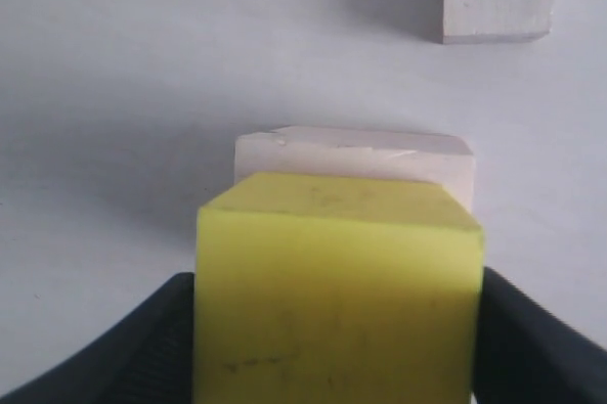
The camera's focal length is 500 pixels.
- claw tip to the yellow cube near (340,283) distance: 0.9 in
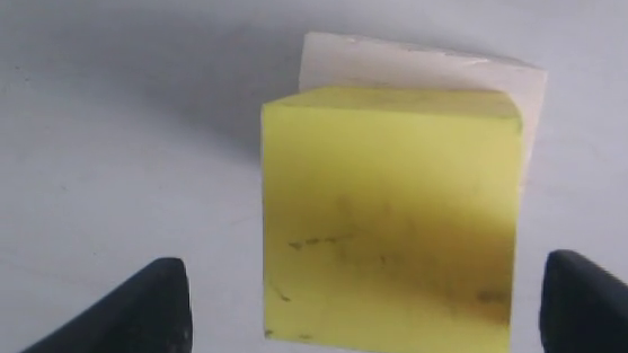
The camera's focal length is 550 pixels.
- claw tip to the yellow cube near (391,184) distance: 1.0 in
